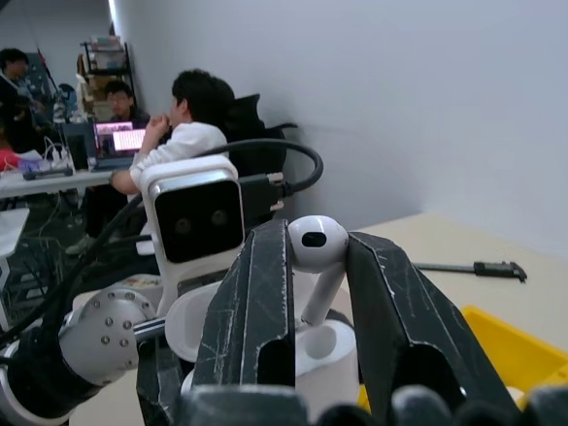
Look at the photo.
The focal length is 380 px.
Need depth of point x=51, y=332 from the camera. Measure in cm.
24.4 cm.
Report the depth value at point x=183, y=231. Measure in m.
0.176 m.
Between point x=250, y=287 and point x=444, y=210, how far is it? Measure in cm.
87.3 cm.
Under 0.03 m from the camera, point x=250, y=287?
Nope.
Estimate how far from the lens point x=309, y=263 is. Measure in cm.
9.8 cm.
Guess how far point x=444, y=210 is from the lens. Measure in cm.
85.9 cm.
